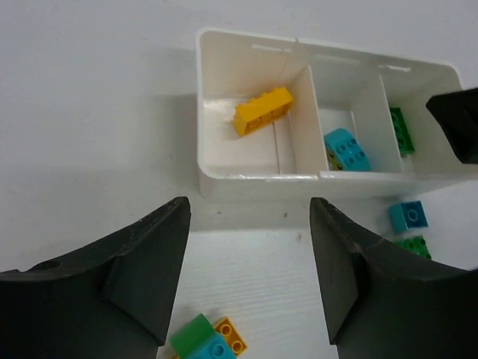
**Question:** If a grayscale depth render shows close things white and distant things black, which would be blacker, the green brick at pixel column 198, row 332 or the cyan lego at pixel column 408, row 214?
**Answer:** the cyan lego

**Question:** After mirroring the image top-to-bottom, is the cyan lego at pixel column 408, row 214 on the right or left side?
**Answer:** right

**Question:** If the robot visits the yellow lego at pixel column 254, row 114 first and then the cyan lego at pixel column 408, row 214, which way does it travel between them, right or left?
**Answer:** right

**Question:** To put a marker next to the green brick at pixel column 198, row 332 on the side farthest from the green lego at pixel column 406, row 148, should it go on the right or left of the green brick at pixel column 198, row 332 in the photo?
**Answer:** left

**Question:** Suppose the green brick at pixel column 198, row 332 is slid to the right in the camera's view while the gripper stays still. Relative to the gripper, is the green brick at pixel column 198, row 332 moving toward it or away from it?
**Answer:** toward it

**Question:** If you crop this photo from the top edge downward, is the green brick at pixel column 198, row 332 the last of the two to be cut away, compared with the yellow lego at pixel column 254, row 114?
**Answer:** yes

